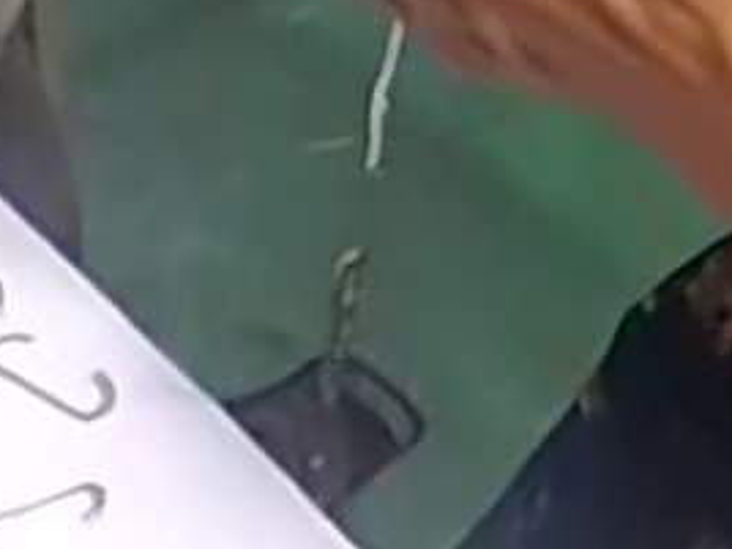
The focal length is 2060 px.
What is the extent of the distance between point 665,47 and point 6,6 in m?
0.517

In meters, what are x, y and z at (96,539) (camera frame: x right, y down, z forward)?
(-0.074, 0.073, 0.566)

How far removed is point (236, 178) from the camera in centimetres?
161.1

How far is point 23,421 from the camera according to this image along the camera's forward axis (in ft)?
1.945

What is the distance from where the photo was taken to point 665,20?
0.389 metres

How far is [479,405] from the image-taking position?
1432 millimetres

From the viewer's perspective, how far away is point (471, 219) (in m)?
1.395

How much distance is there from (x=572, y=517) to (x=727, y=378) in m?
0.117

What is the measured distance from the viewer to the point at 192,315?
1655 millimetres

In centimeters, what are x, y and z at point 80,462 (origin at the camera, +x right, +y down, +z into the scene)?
(-8.1, 5.3, 58.3)

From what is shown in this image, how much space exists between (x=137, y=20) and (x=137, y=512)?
1081 millimetres

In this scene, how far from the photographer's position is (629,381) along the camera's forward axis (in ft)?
2.659

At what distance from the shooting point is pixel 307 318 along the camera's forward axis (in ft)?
5.261

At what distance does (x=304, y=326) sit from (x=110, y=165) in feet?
0.683

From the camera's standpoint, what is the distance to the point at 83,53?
5.361 ft

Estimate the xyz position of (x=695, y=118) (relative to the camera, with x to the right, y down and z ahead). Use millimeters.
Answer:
(64, -30, 402)
